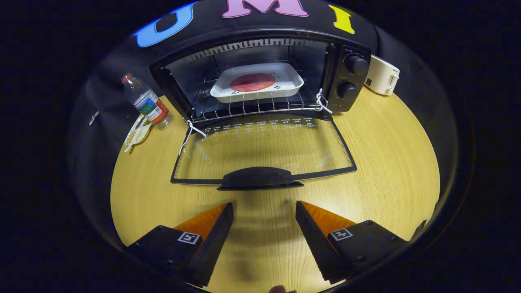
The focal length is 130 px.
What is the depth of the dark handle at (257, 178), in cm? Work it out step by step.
Physical span ≈ 9.9 cm
Edges: (222, 179), (293, 177)
Span in the image = √((293 - 222)² + (179 - 177)²) = 71 px
Depth = focal length · physical span / span in the image = 130 · 9.9 / 71 = 18.1 cm
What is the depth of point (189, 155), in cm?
22.8
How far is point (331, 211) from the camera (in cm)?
16.0
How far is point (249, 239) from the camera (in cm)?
15.2
